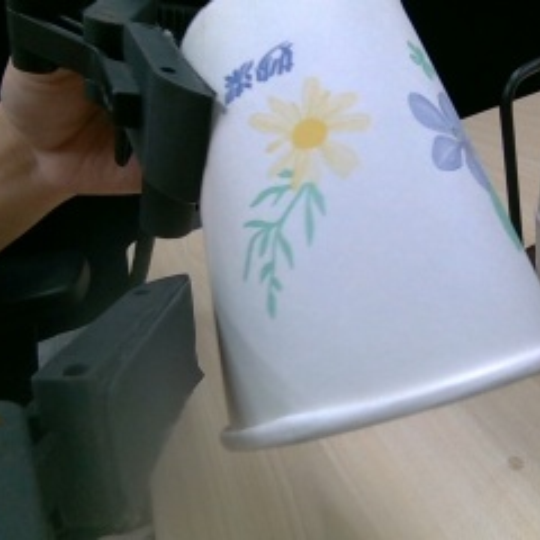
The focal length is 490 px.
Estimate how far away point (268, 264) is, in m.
0.08
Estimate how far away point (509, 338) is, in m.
0.08
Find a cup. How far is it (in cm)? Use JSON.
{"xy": [383, 309], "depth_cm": 7.5}
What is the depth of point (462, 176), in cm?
8.6
